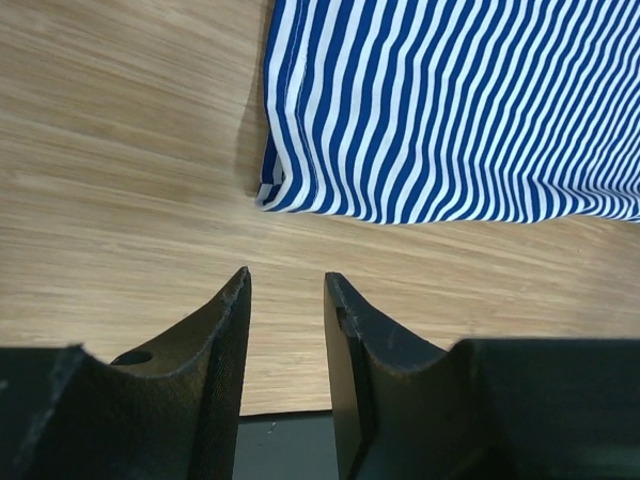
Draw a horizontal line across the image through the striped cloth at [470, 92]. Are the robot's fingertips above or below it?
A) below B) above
A) below

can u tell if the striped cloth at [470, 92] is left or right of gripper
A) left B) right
B) right

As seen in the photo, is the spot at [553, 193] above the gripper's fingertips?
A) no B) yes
B) yes

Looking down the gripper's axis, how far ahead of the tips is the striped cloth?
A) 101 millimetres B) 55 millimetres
A) 101 millimetres

